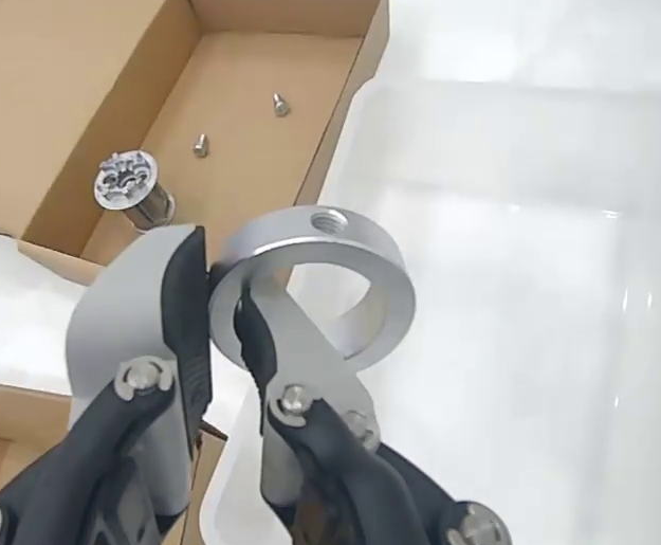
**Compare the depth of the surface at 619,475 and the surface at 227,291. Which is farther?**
the surface at 619,475

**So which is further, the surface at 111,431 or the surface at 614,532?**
the surface at 614,532

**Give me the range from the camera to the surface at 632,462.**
32.4 cm

